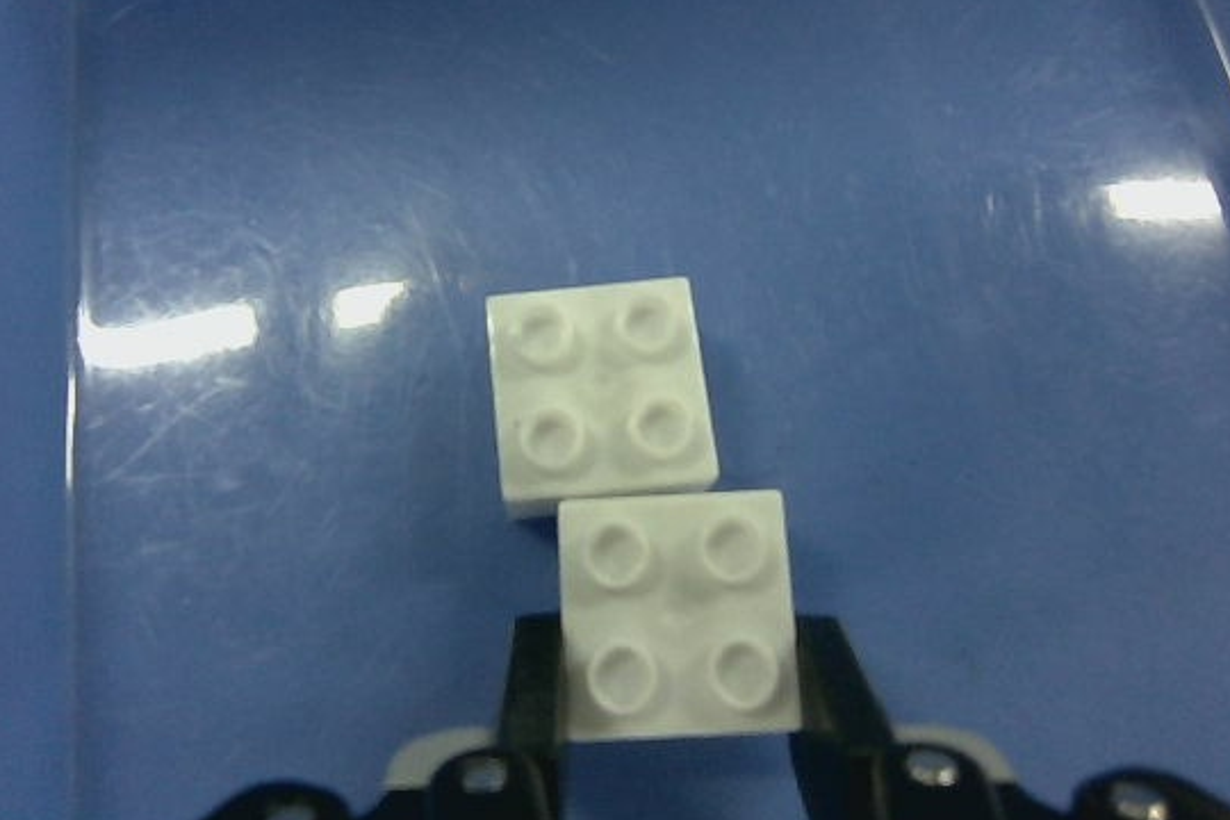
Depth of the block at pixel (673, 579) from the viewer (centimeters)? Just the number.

14.4

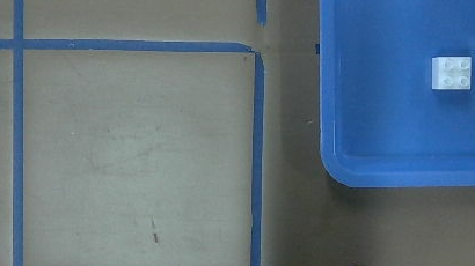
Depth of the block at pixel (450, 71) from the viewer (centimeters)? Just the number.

52.3

